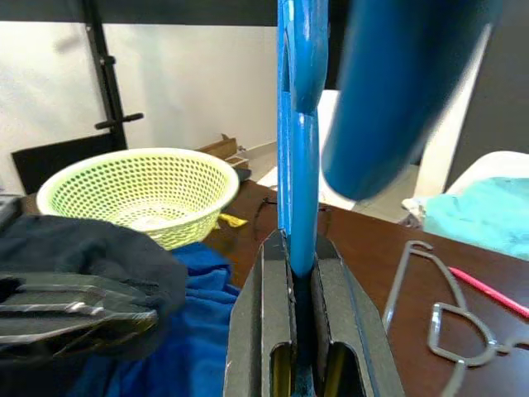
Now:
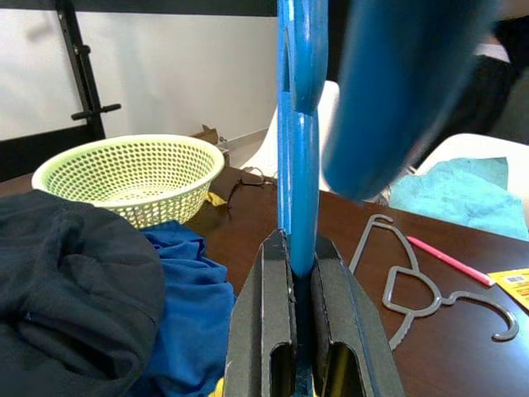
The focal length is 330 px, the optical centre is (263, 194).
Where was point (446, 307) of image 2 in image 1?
[502, 355]
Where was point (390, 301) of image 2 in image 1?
[437, 345]
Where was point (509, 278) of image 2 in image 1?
out of view
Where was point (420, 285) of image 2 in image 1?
[469, 327]
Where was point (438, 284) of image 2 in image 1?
[489, 326]
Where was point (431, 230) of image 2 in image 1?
[475, 260]
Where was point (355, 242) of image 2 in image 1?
[392, 272]
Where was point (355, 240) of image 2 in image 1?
[392, 269]
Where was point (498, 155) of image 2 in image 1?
out of view
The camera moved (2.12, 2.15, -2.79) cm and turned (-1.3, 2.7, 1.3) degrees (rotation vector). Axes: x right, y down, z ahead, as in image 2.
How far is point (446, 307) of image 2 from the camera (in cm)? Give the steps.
Same point in image 1: (502, 355)
Lens distortion: small
With the camera's turn undone = (502, 355) rotated by (1.3, -2.7, -1.3) degrees = (480, 336)
Disparity in x = 480 - 446 = 34 px
Pixels from centre = 480 - 263 = 217 px
Depth = (focal length * move right - pixels from centre * move ahead) / disparity = (330 * 2.12 - 217 * (-2.79)) / 34 = (699.6 - (-605.43)) / 34 = 1305.03 / 34 = 38.4 cm
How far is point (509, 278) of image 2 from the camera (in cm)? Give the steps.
Same point in image 1: out of view, so can't triangulate
Depth ≈ 41.7 cm
